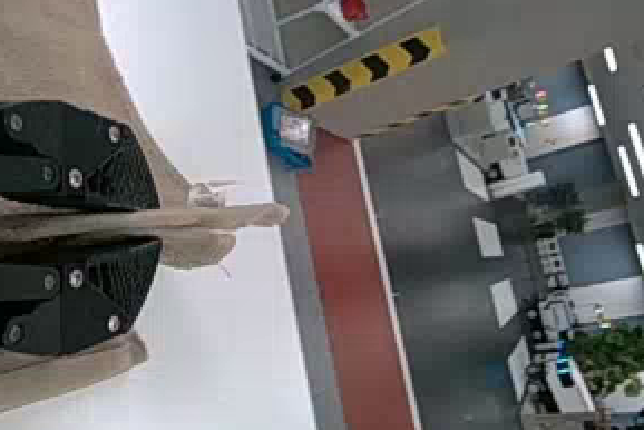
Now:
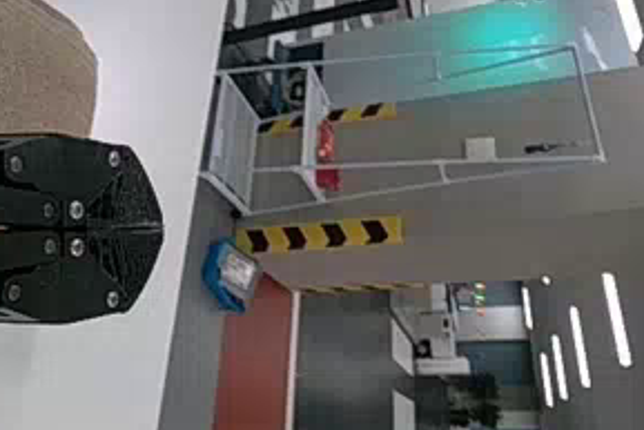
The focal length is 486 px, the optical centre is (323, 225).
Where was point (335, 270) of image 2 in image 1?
[386, 104]
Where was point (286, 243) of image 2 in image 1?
[332, 90]
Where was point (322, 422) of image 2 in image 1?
[411, 254]
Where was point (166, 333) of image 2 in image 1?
[252, 110]
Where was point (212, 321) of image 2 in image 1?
[286, 182]
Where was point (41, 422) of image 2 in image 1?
[185, 165]
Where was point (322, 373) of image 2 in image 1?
[400, 212]
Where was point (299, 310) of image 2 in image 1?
[362, 157]
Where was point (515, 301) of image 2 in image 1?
[582, 101]
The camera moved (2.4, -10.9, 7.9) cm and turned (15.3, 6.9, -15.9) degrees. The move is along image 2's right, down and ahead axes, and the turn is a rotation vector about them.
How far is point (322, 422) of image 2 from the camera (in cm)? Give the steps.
Same point in image 1: (411, 254)
Lens distortion: small
Without the rotation = (411, 254) rotated by (-15.3, -6.9, 15.9) degrees = (325, 403)
Disparity in y = 403 - 422 = -19 px
Pixels from centre = 403 - 225 = 178 px
Depth = (focal length * move down - pixels from centre * move ahead) / disparity = (486 * (-10.9) - 178 * 7.9) / (-19) = (-5297.4 - 1406.2) / (-19) = -6703.6 / (-19) = 352.8 cm
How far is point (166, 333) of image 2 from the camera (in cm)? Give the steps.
Same point in image 1: (252, 110)
Lens distortion: small
Without the rotation = (252, 110) rotated by (-15.3, -6.9, 15.9) degrees = (211, 216)
Disparity in y = 216 - 333 = -117 px
Pixels from centre = 216 - 225 = -9 px
Depth = (focal length * move down - pixels from centre * move ahead) / disparity = (486 * (-10.9) - (-9) * 7.9) / (-117) = (-5297.4 - (-71.1)) / (-117) = -5226.3 / (-117) = 44.7 cm
